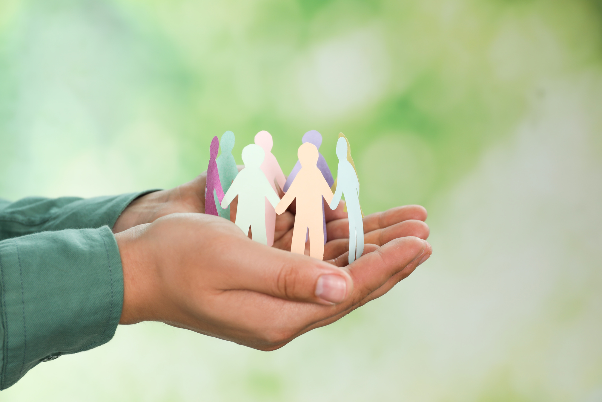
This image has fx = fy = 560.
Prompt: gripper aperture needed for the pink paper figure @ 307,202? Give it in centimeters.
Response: The pink paper figure @ 307,202: about 3.0 centimeters.

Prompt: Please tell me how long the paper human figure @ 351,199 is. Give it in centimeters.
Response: I make the paper human figure @ 351,199 about 7.2 centimeters.

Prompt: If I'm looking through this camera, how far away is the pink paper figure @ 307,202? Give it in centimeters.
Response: Roughly 33.3 centimeters.

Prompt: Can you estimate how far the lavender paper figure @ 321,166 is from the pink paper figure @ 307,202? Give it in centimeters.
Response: approx 4.8 centimeters

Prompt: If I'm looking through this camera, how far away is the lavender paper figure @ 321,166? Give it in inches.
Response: I'd estimate 14.7 inches.

